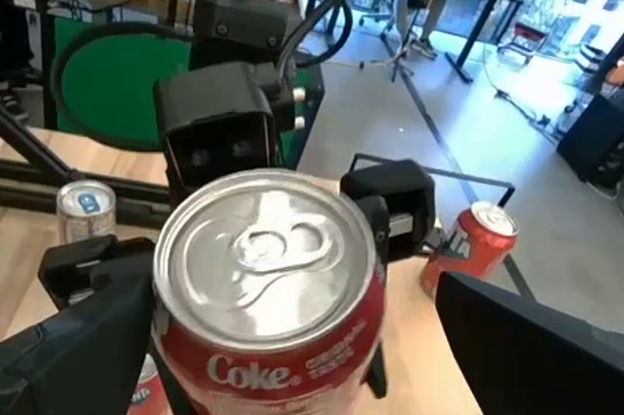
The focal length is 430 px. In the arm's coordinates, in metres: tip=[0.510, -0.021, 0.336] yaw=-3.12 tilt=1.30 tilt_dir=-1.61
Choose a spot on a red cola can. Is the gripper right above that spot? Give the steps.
Red cola can: at (270, 272)
Where the gripper would land: (307, 292)
Gap right in the image ≈ -0.010 m
Gap up in the image ≈ 0.000 m
Image right, in the arm's axes = (cos(yaw), sin(yaw)) = (cos(-3.12), sin(-3.12)) = (-1.000, -0.022)
Image up, in the arm's axes = (-sin(yaw), cos(yaw)) = (0.022, -1.000)
Move = gap right × image right + gap up × image up = -0.010 × (-1.000, -0.022) + 0.000 × (0.022, -1.000) = (0.010, 0.000) m
Target = tip + move = (0.510, -0.021) + (0.010, 0.000) = (0.520, -0.021) m
Length of the move = √(0.010² + 0.000²) = 0.010 m
Lined up (within 0.02 m)? 0.010 < 0.02, so yes
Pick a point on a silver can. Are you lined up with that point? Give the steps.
Silver can: at (84, 197)
Where the gripper would land: (307, 292)
Gap right in the image ≈ -0.146 m
Gap up in the image ≈ 0.261 m
Image right, in the arm's axes = (cos(yaw), sin(yaw)) = (cos(-3.12), sin(-3.12)) = (-1.000, -0.022)
Image up, in the arm's axes = (-sin(yaw), cos(yaw)) = (0.022, -1.000)
Move = gap right × image right + gap up × image up = -0.146 × (-1.000, -0.022) + 0.261 × (0.022, -1.000) = (0.152, -0.258) m
Target = tip + move = (0.510, -0.021) + (0.152, -0.258) = (0.662, -0.279) m
Length of the move = √(0.152² + (-0.258)²) = 0.299 m
Lined up (within 0.02 m)? 0.299 ≥ 0.02, so no
